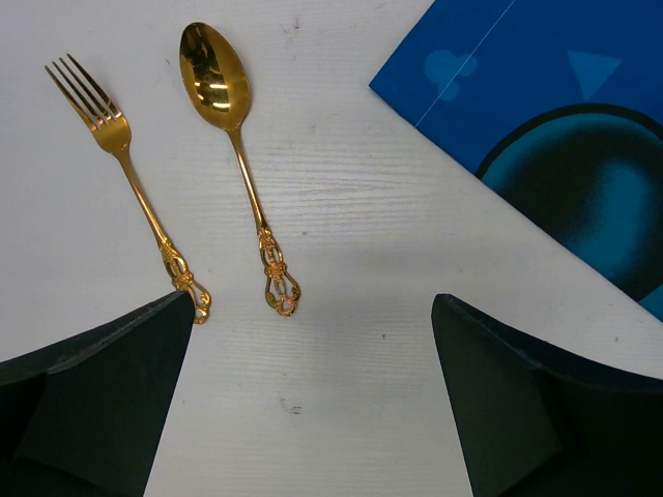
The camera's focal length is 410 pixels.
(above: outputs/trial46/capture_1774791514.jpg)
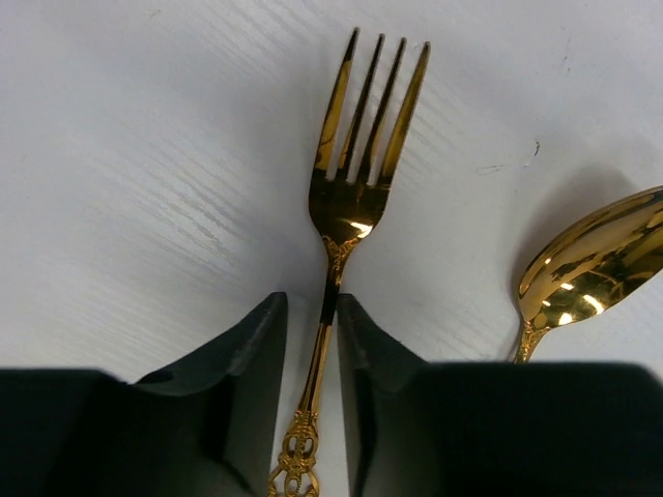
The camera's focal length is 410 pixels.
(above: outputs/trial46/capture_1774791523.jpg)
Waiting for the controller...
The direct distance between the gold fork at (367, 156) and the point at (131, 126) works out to 0.076 m.
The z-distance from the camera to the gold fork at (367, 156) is 0.129 m.
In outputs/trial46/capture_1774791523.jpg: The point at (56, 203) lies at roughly 0.136 m from the camera.
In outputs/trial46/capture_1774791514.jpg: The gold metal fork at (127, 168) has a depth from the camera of 0.291 m.
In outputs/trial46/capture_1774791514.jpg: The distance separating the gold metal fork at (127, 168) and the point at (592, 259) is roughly 0.333 m.
